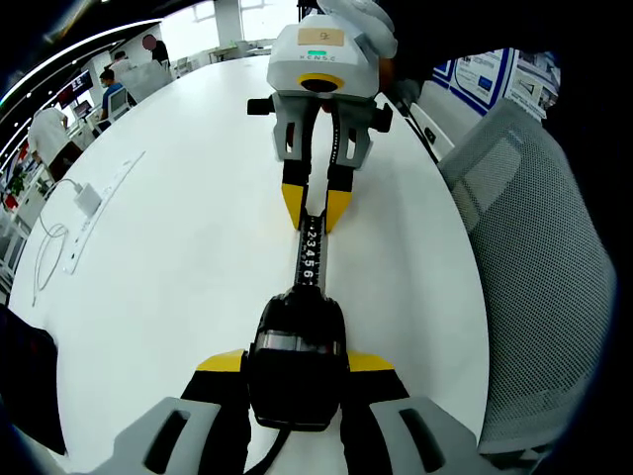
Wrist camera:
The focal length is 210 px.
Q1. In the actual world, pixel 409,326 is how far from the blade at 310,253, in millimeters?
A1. around 114 millimeters

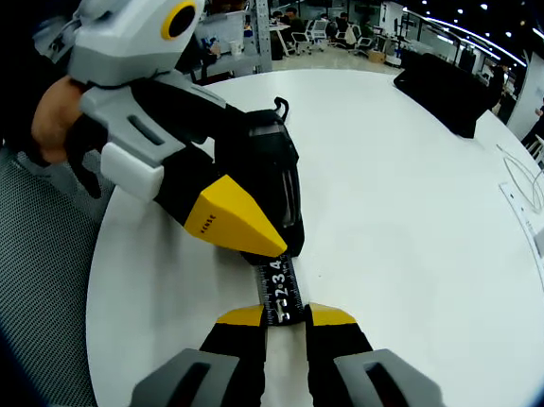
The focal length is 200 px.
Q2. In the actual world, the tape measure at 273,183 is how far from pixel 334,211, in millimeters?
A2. around 84 millimeters

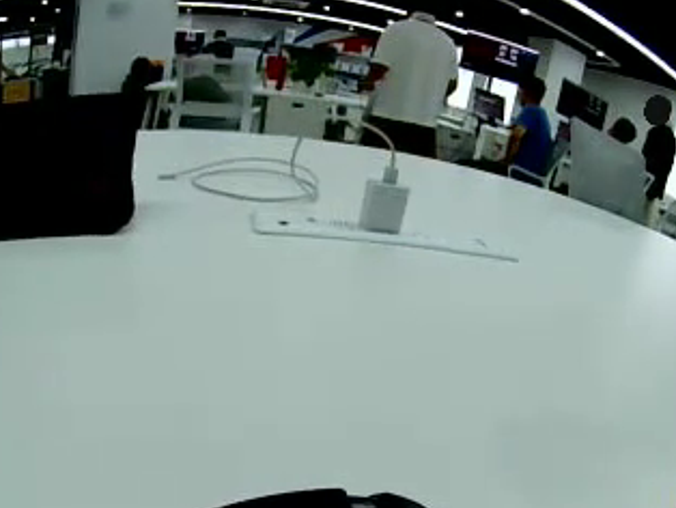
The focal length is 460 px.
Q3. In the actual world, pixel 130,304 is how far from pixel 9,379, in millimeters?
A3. around 97 millimeters

